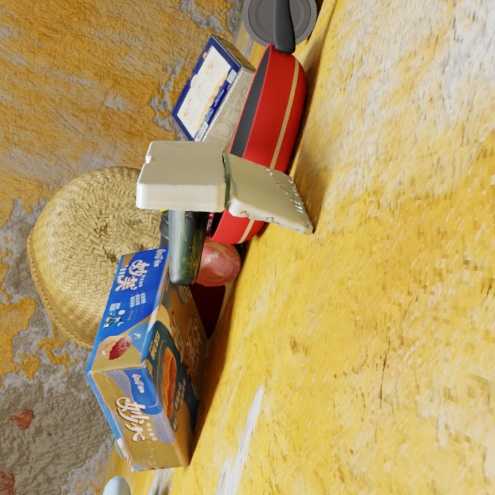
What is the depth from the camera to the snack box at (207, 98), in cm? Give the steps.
Edge pixels: (224, 40), (187, 140)
Real size across the view ≈ 15.8 cm
Size in the image = sqrt((224 - 187)^2 + (140 - 40)^2) = 107 px
Focal length ≈ 920 px
Depth = focal length * real size / size in the image = 920 * 15.8 / 107 = 135.9 cm
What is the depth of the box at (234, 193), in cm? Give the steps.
Edge pixels: (135, 188), (308, 215)
Real size across the view ≈ 14.2 cm
Size in the image = sqrt((308 - 135)^2 + (215 - 188)^2) = 175 px
Depth = focal length * real size / size in the image = 920 * 14.2 / 175 = 74.7 cm
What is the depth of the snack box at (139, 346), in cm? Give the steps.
Edge pixels: (162, 248), (133, 470)
Real size across the view ≈ 24.9 cm
Size in the image = sqrt((162 - 133)^2 + (470 - 248)^2) = 224 px
Depth = focal length * real size / size in the image = 920 * 24.9 / 224 = 102.3 cm
